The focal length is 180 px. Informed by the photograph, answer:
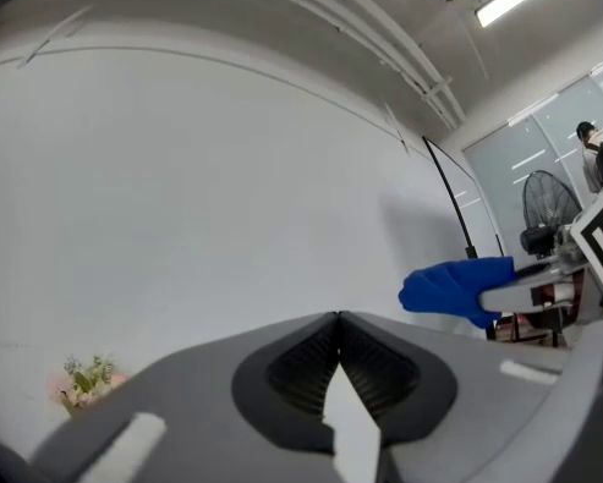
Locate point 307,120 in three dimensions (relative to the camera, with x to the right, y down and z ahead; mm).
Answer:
(15, -569, 760)

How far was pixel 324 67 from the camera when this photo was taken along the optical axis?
1.136 m

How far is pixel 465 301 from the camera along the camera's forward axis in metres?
0.162

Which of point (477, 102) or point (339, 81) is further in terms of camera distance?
point (477, 102)

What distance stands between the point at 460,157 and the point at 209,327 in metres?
3.028

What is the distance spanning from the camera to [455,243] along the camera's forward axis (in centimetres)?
121.8

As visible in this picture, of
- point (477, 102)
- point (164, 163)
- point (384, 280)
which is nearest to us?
point (164, 163)

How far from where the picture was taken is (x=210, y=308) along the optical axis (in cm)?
40.3

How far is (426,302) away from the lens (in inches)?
7.68

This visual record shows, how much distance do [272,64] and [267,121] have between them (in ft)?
2.027

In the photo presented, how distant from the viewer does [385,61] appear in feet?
3.255

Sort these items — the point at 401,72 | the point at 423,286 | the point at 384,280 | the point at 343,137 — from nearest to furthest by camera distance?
1. the point at 423,286
2. the point at 384,280
3. the point at 343,137
4. the point at 401,72

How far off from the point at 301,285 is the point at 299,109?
0.791m

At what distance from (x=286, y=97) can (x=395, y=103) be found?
1.885 meters

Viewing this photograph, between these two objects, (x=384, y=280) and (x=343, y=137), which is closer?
(x=384, y=280)

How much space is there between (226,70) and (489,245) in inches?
68.76

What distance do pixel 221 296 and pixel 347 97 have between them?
1.509 meters

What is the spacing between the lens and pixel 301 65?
3.235 feet

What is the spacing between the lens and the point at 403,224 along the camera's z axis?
34.32 inches

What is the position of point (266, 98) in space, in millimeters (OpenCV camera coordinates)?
(-175, -621, 674)

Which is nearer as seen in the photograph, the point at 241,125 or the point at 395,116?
the point at 241,125

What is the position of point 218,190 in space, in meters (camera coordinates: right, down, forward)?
(-0.234, -0.139, 0.487)

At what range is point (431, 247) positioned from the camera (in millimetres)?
962
